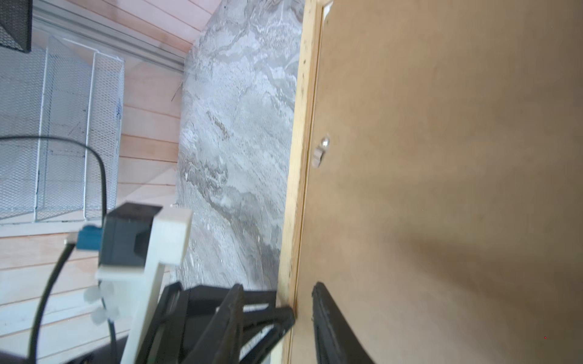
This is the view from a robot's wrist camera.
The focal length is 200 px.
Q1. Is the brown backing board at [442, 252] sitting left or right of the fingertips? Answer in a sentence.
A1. In this image, the brown backing board at [442, 252] sits on the gripper's right.

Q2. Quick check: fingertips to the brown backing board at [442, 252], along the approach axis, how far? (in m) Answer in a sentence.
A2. Ignoring sideways offset, the brown backing board at [442, 252] is ahead of the fingertips along the tool axis by 0.012 meters.

